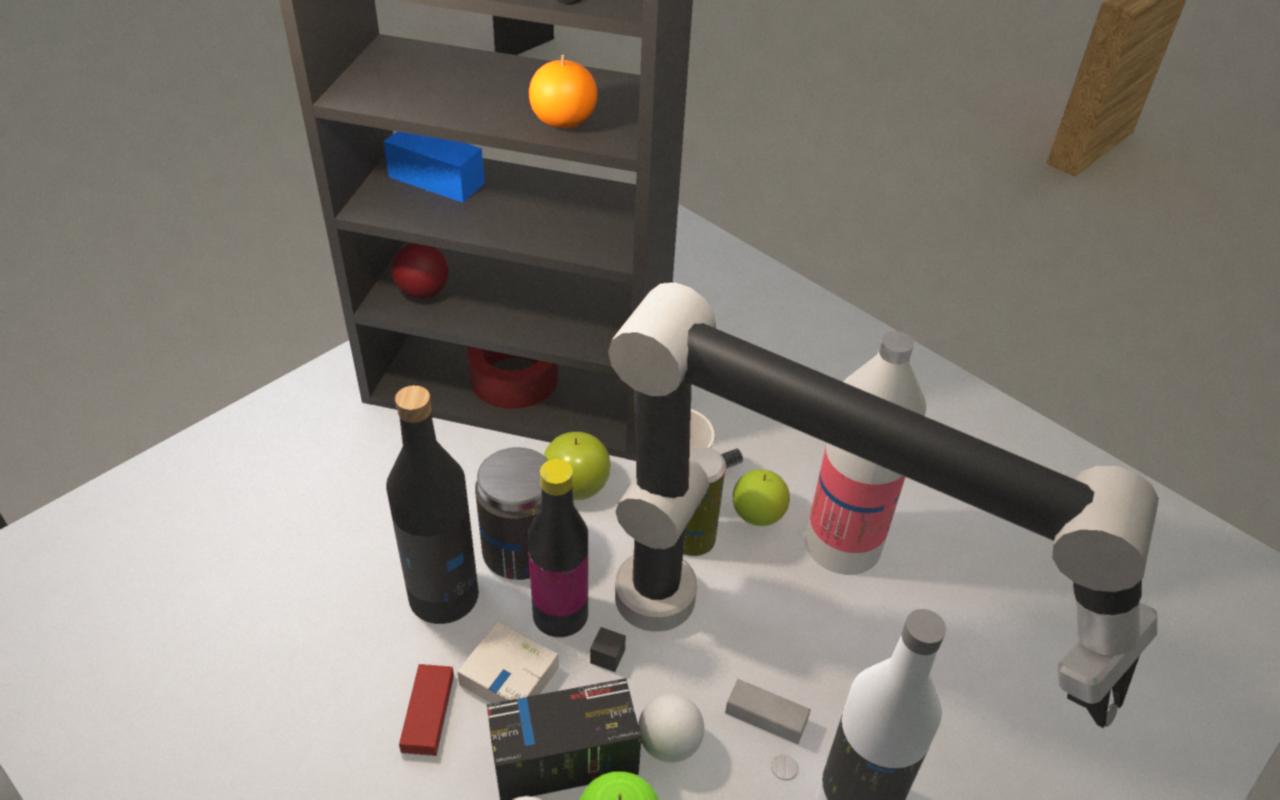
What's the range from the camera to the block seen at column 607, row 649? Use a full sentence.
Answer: Along the camera's viewing axis, the block seen at column 607, row 649 is 110.6 centimeters out.
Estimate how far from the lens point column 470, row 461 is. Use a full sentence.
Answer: The distance between the lens and point column 470, row 461 is 131.8 centimeters.
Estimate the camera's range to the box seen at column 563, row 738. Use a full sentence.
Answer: The distance from the camera to the box seen at column 563, row 738 comes out to 98.6 centimeters.
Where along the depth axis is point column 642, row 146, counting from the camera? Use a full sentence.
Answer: In this image, the depth of point column 642, row 146 is roughly 102.0 centimeters.
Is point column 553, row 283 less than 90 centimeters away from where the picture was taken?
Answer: no
